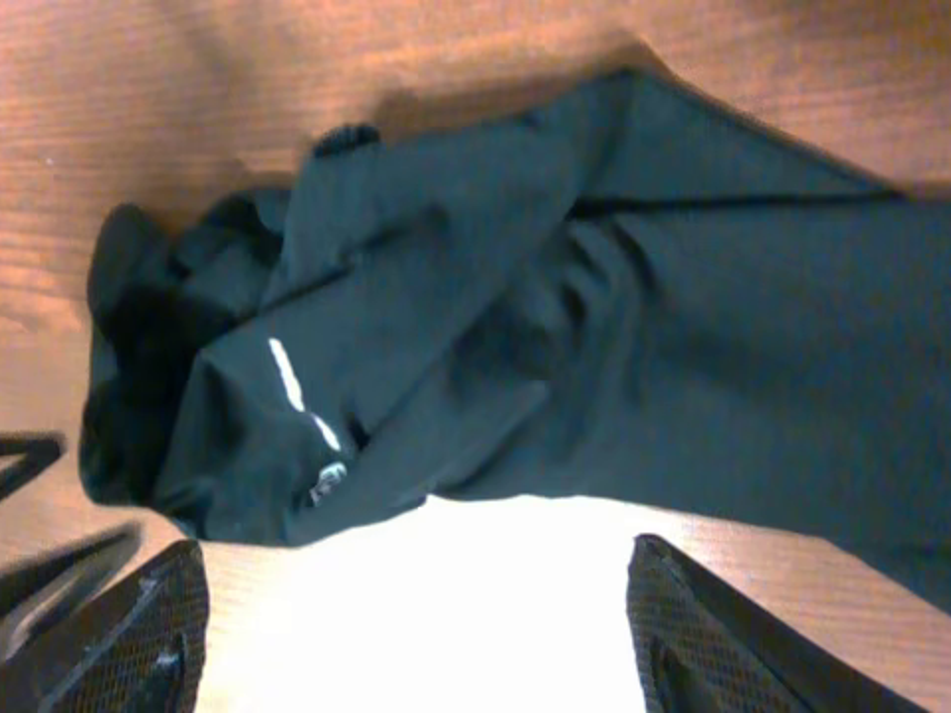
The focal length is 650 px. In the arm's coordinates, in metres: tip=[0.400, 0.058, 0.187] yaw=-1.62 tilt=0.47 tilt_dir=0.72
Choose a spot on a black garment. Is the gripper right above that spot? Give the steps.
Black garment: pixel (587, 298)
Where the gripper would land: (565, 397)
Error right in the image ≈ 0.007 m
Error up in the image ≈ 0.042 m
Image right, in the arm's axes = (cos(yaw), sin(yaw)) = (cos(-1.62), sin(-1.62)) = (-0.049, -0.999)
Image up, in the arm's axes = (-sin(yaw), cos(yaw)) = (0.999, -0.049)
Move = error right * image right + error up * image up = 0.007 * (-0.049, -0.999) + 0.042 * (0.999, -0.049) = (0.042, -0.009) m
New position = tip + move = (0.400, 0.058) + (0.042, -0.009) = (0.442, 0.049) m
Length of the move = sqrt(0.042^2 + (-0.009)^2) = 0.043 m
Lined up (within 0.02 m)? 0.043 >= 0.02, so no
